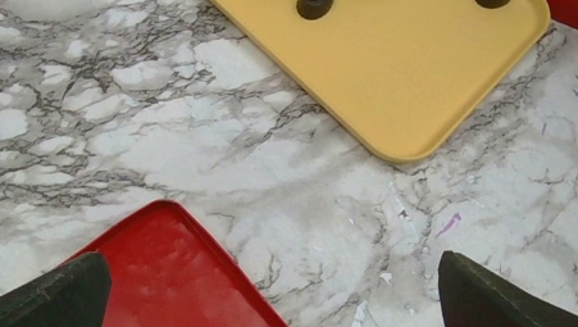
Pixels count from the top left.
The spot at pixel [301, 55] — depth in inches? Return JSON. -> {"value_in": 16.3}
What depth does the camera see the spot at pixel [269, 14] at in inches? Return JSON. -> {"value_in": 16.6}
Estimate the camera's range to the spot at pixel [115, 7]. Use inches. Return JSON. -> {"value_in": 15.9}
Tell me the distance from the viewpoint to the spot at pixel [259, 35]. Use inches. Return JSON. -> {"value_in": 16.3}
